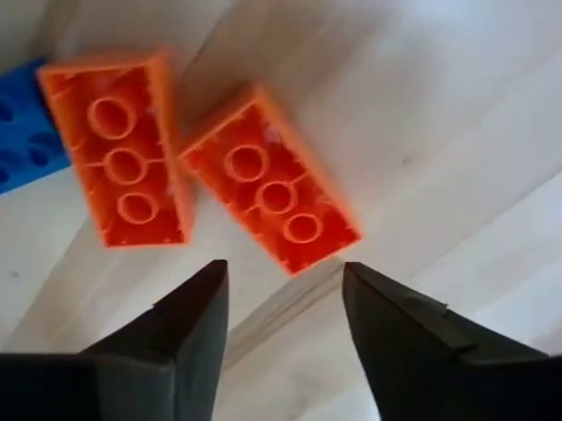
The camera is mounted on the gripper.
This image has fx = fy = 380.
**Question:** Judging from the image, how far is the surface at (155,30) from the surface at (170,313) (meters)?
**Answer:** 0.088 meters

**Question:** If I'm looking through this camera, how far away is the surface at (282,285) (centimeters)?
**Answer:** 18.1 centimeters

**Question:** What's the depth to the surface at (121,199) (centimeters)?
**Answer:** 12.1 centimeters

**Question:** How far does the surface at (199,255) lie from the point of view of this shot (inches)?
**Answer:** 6.6 inches

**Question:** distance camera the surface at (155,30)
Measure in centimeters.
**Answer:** 11.4 centimeters

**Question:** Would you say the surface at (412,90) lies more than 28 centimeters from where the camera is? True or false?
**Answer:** false

